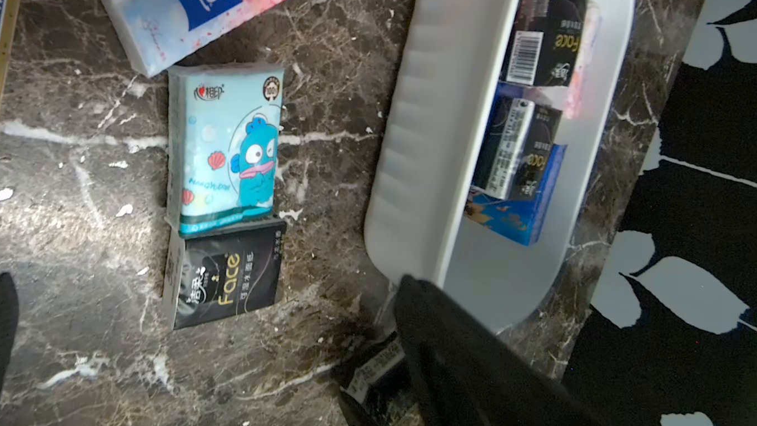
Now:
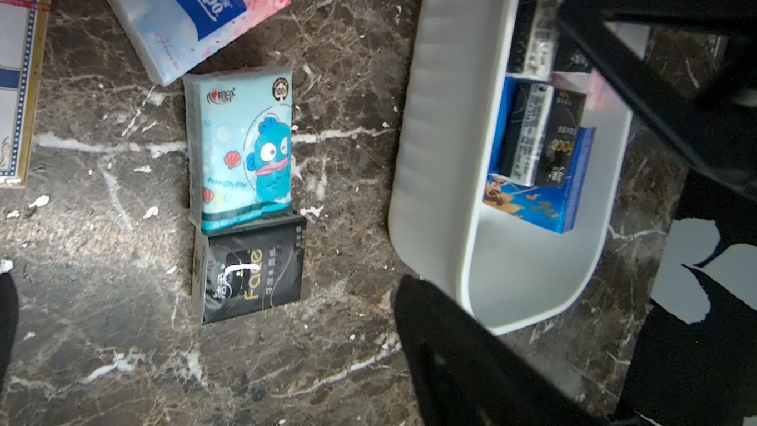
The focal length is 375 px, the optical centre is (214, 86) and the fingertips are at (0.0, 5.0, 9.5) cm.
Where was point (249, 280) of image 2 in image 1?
[224, 285]
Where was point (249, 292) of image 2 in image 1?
[224, 297]
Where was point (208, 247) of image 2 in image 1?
[184, 250]
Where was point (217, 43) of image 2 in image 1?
[209, 34]
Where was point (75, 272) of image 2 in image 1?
[38, 272]
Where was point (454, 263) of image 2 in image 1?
[431, 270]
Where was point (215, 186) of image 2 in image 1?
[196, 187]
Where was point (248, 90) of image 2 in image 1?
[238, 87]
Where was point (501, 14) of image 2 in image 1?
[497, 26]
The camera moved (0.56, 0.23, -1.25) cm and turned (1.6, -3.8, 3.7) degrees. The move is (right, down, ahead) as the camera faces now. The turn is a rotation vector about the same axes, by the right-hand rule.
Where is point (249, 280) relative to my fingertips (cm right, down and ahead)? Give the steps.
Match in image 1: (224, 285)
Lens distortion: small
With the camera's turn undone = (224, 285) rotated by (-1.6, 3.8, -3.7) degrees = (263, 298)
Shift in y = 298 - 280 = 18 px
Pixels from centre = 298 - 86 = 212 px
Depth = (focal length * move down - pixels from centre * move ahead) / shift = (375 * 0.23 - 212 * (-1.25)) / 18 = (86.25 - (-265)) / 18 = 351.25 / 18 = 19.5 cm
Right of the camera ≈ 1.8 cm
Down from the camera ≈ 9.5 cm
Offset = (right, down, depth) - fingertips = (1.8, 9.5, 19.5) - (0.0, 5.0, 9.5) = (1.8, 4.5, 10.0) cm
Is that point where the fingertips would close? no
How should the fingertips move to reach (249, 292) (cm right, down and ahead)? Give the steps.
Match in image 1: (224, 297)
Lens distortion: small
With the camera's turn undone = (224, 297) rotated by (-1.6, 3.8, -3.7) degrees = (264, 310)
Shift in y = 310 - 292 = 18 px
Pixels from centre = 310 - 86 = 224 px
Depth = (focal length * move down - pixels from centre * move ahead) / shift = (375 * 0.23 - 224 * (-1.25)) / 18 = (86.25 - (-280)) / 18 = 366.25 / 18 = 20.3 cm
Right of the camera ≈ 1.9 cm
Down from the camera ≈ 10.5 cm
Offset = (right, down, depth) - fingertips = (1.9, 10.5, 20.3) - (0.0, 5.0, 9.5) = (1.9, 5.5, 10.8) cm
Is that point where the fingertips would close? no
